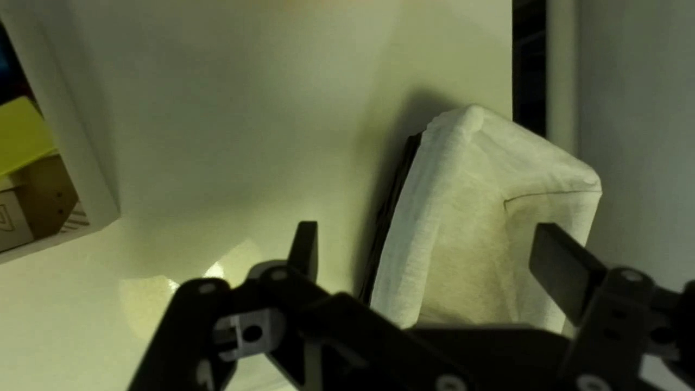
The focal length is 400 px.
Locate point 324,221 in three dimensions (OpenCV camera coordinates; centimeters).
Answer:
(-2.1, 2.0, 32.6)

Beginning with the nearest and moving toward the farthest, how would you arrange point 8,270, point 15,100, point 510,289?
point 15,100
point 8,270
point 510,289

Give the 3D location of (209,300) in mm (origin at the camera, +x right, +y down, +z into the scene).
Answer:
(-36, 27, 102)

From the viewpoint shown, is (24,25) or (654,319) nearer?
(654,319)

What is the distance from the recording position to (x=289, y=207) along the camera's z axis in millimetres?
314

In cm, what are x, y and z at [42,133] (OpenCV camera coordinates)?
(-16.3, -3.3, 21.1)

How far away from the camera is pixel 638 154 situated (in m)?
0.39

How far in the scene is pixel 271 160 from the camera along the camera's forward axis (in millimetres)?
306

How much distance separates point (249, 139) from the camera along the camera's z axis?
0.30 meters

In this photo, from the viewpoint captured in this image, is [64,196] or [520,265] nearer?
[64,196]

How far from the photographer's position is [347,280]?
0.34 meters

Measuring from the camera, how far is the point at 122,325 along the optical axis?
10.74 inches

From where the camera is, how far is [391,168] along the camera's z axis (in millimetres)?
348

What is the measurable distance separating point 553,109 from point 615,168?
8.8cm

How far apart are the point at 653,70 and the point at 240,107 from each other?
0.38 m

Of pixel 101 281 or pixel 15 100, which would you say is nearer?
pixel 15 100

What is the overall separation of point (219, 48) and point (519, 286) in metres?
0.31

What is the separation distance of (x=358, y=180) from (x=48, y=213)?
21.4 centimetres

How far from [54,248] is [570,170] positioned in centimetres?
37.0

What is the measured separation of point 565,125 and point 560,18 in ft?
0.41

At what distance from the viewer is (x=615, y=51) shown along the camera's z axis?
402mm

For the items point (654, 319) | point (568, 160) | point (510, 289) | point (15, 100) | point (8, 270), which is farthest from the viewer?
point (510, 289)

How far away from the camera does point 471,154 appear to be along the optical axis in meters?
0.33
